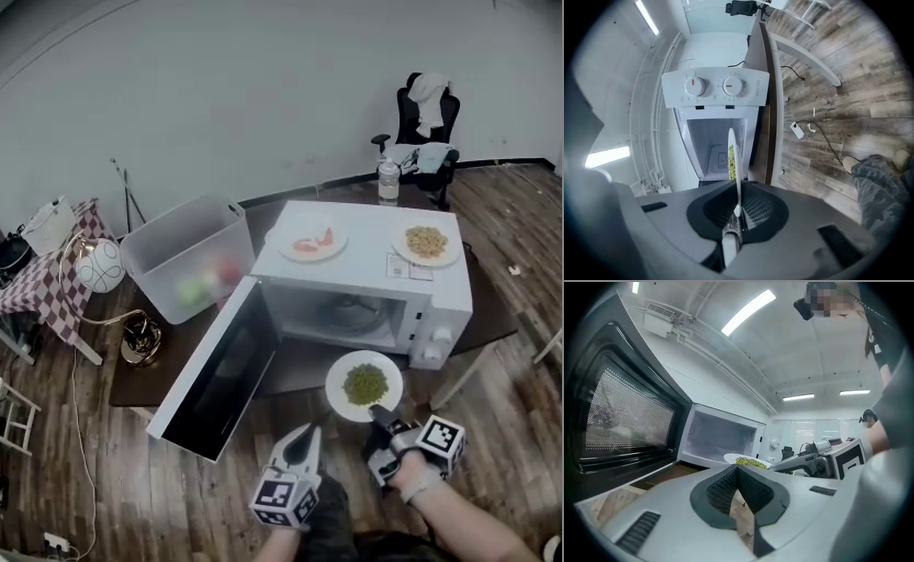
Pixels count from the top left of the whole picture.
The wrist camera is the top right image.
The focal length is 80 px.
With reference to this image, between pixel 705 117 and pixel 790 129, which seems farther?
pixel 790 129

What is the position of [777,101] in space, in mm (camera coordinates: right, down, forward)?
(107, -104, 211)

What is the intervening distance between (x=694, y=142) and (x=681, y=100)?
0.15 m

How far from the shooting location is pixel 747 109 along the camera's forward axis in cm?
22.2

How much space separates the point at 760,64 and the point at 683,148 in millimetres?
2651

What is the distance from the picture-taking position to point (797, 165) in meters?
0.91

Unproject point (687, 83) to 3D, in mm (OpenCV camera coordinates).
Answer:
(-97, -104, 123)

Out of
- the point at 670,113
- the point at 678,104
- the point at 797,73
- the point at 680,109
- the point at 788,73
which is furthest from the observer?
the point at 670,113

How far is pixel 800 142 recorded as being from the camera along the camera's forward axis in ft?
2.86

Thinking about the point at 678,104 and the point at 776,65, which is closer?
the point at 678,104

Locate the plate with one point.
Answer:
(734, 164)

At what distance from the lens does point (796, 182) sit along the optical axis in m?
0.89

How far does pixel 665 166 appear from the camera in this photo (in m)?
2.06

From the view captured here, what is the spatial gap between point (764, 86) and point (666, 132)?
2908mm

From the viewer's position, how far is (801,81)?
2.359 feet

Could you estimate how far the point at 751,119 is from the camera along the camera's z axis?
0.24 metres

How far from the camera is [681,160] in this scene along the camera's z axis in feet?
7.12

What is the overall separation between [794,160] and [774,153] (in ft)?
3.29
